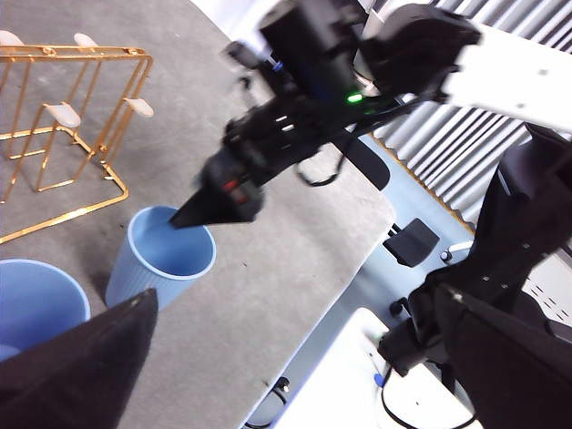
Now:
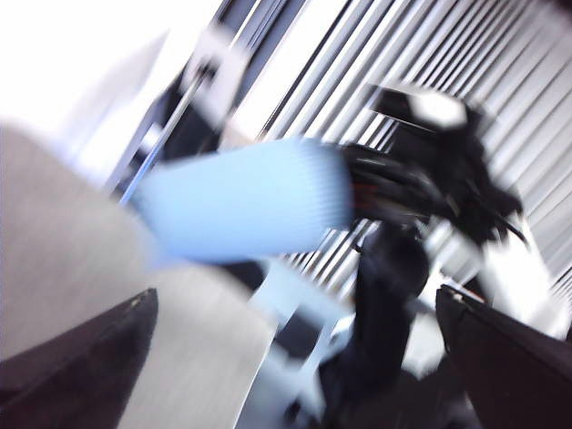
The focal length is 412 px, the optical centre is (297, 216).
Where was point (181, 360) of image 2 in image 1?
[312, 220]
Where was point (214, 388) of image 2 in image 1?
[338, 250]
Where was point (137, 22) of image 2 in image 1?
out of view
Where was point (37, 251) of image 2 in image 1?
[200, 105]
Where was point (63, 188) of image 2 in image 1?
[220, 55]
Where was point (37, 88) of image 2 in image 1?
out of view
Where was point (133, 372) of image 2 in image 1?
on the gripper
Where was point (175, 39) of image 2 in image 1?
out of view
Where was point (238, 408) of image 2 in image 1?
[357, 271]
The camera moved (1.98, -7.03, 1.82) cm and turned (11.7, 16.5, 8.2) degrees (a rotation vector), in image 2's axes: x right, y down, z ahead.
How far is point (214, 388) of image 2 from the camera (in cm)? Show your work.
Match in image 1: (338, 250)
Lens distortion: small
Corrected for the turn = (338, 250) rotated by (-11.7, -16.5, -8.2) degrees = (229, 341)
Parallax in y = 341 - 388 = -47 px
Pixels from centre = 341 - 216 = 125 px
Depth = (focal length * move down - pixels from centre * move ahead) / parallax = (412 * (-7.03) - 125 * 1.82) / (-47) = (-2896.36 - 227.5) / (-47) = -3123.86 / (-47) = 66.5 cm
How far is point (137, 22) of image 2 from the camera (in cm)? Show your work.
Match in image 1: out of view, so can't triangulate
Depth ~ 110.0 cm
